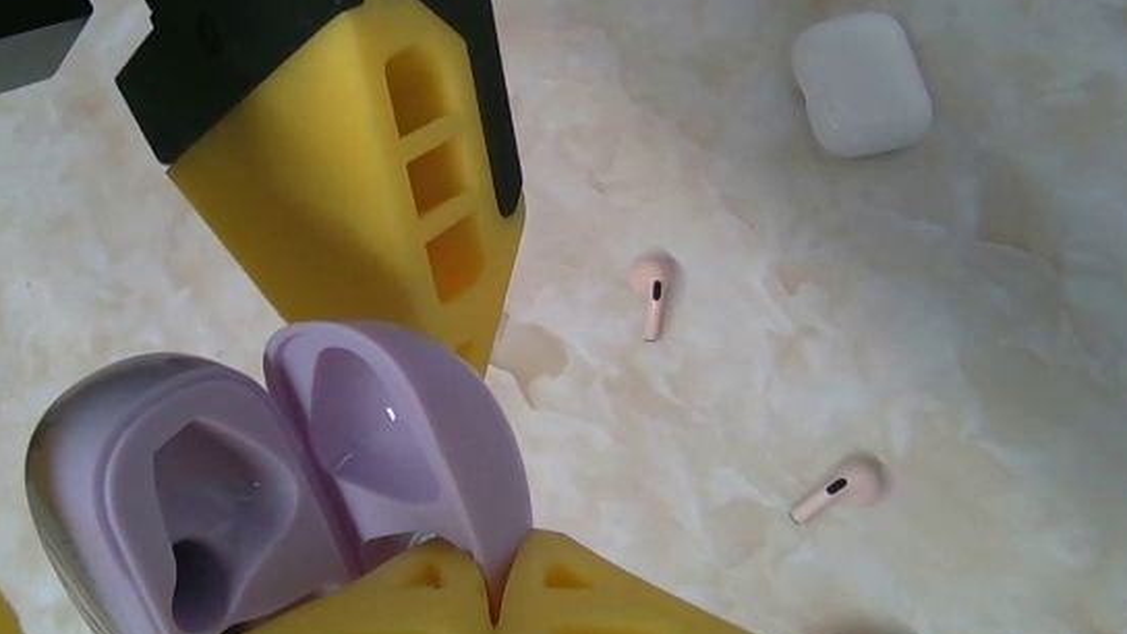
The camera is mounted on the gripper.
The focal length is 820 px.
the white case at pixel 860,85 is the destination; in depth from the camera, the purple case at pixel 162,525 goes farther
Moving the purple case at pixel 162,525 over to the white case at pixel 860,85 requires a horizontal shift in the frame to the right.
The way the purple case at pixel 162,525 must go, vertically in the frame, to land at the white case at pixel 860,85 is up.
